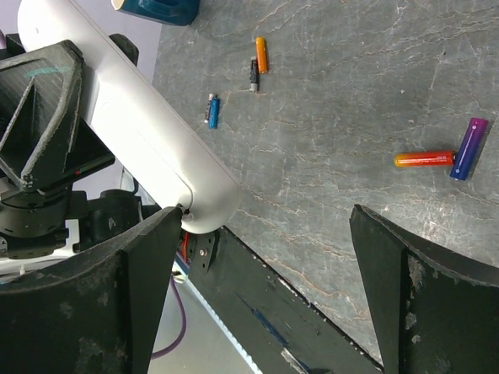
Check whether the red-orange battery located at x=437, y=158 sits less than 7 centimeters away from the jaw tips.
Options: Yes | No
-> No
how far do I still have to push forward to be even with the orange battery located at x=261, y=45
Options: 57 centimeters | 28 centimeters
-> 28 centimeters
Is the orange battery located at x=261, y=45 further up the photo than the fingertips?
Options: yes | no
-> yes
